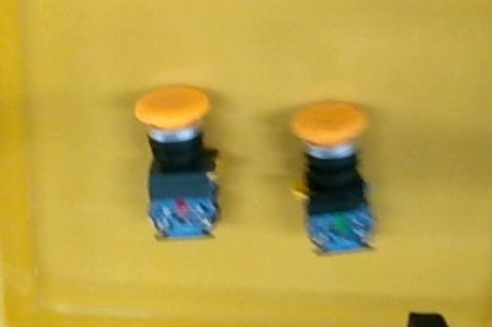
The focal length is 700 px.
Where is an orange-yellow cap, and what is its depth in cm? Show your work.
Position in the image: (169, 107)
Edges: (136, 108), (208, 108)
Span in pixels = 208 - 136 = 72 px
Actual span: about 3.8 cm
Distance from the camera = focal length * actual span / span in pixels = 700 * 3.8 / 72 = 36.9 cm
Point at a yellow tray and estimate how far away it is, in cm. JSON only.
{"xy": [482, 53], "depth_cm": 37.6}
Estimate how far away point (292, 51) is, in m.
0.38
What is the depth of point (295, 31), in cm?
37.4
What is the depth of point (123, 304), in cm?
42.8
